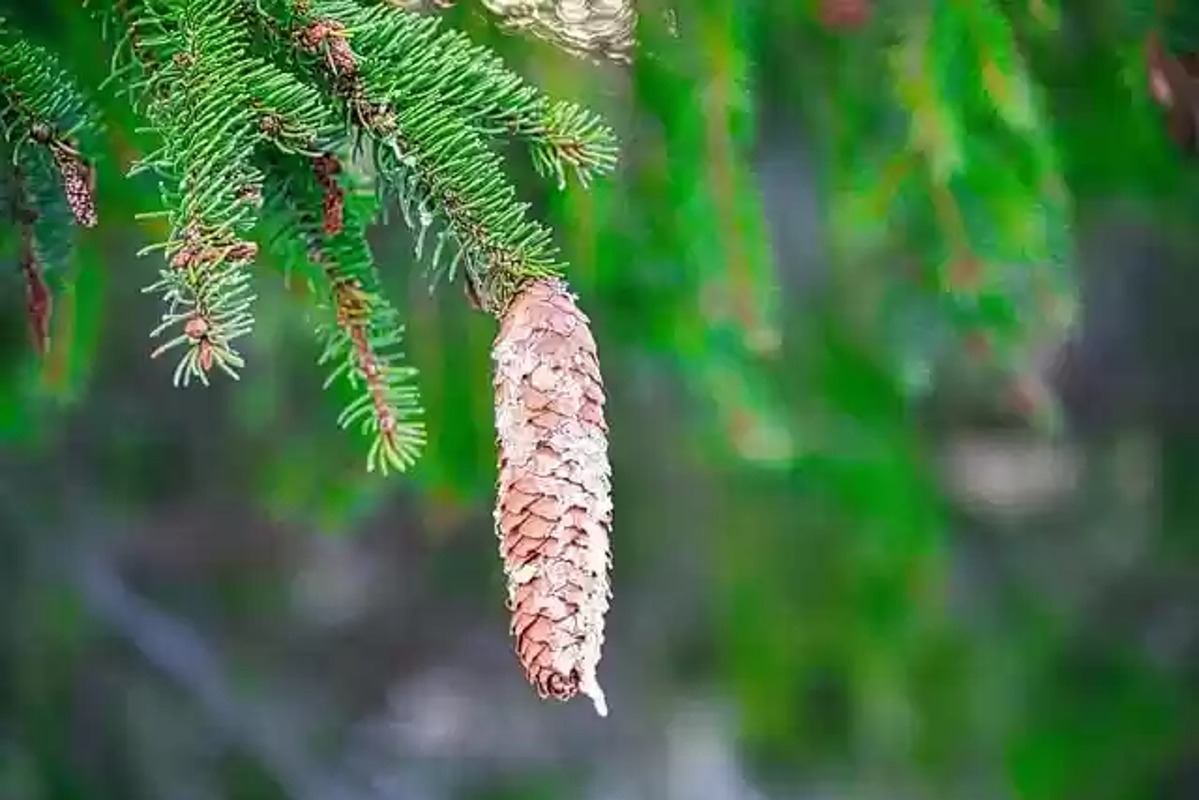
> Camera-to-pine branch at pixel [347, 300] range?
67 centimeters.
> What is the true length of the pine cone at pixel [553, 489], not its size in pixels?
I'd guess 13 centimeters.
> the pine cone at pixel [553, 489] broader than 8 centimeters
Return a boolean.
False
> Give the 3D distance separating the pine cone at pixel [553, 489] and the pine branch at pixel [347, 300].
The distance is about 12 centimeters.
